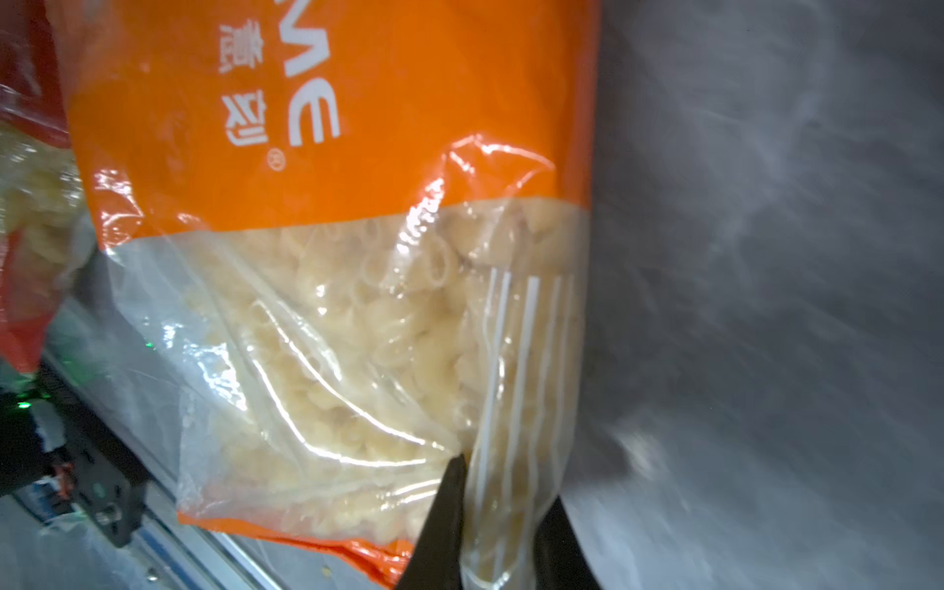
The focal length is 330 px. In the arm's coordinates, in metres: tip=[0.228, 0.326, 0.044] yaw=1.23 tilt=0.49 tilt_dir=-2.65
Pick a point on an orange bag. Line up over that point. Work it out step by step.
Orange bag: at (336, 161)
Going straight down, the gripper lands at: (522, 414)
Error right in the image: about -0.036 m
Error up in the image: about 0.082 m
Image right, in the arm's axes = (cos(yaw), sin(yaw)) = (cos(1.23), sin(1.23)) = (0.334, 0.942)
Image up, in the arm's axes = (-sin(yaw), cos(yaw)) = (-0.942, 0.334)
Move = error right * image right + error up * image up = -0.036 * (0.334, 0.942) + 0.082 * (-0.942, 0.334) = (-0.089, -0.007) m
New position = tip + move = (0.228, 0.326) + (-0.089, -0.007) = (0.139, 0.319) m
Length of the move = sqrt((-0.089)^2 + (-0.007)^2) = 0.089 m
Already lined up (within 0.02 m)? 0.089 >= 0.02, so no
